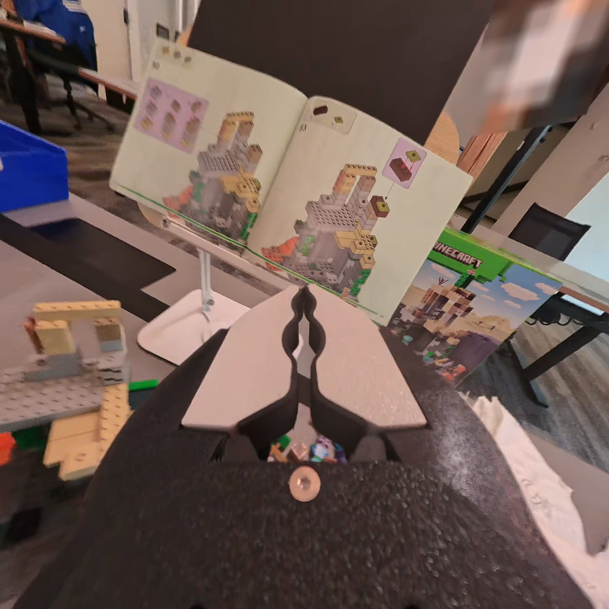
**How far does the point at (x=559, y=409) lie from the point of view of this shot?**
175.0 cm

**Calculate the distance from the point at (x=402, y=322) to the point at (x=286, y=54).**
34.7 cm

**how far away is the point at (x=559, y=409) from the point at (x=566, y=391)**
31.1 cm

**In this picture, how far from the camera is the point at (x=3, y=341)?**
31.2 cm

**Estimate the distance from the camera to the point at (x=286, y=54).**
26.4 cm

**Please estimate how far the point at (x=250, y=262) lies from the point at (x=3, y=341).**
32.0 cm

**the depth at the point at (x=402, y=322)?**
37.7 cm

